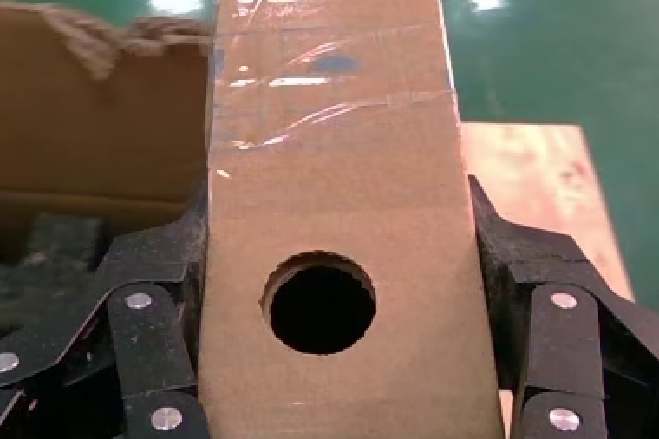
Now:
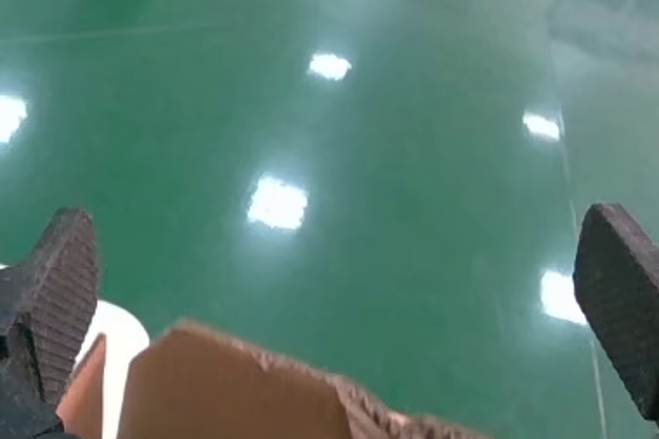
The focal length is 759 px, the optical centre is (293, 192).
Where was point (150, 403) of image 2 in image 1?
out of view
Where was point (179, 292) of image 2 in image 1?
out of view
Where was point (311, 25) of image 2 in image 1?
out of view
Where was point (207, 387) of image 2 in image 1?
out of view
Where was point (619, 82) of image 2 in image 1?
out of view
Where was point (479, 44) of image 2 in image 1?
out of view
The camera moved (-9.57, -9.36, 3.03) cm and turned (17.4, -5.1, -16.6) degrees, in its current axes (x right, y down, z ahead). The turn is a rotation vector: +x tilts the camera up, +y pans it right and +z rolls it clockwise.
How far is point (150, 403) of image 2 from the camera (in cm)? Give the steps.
Match in image 1: out of view, so can't triangulate
Depth ≈ 41.0 cm
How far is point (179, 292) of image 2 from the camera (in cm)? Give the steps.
Match in image 1: out of view, so can't triangulate
Depth ≈ 58.6 cm
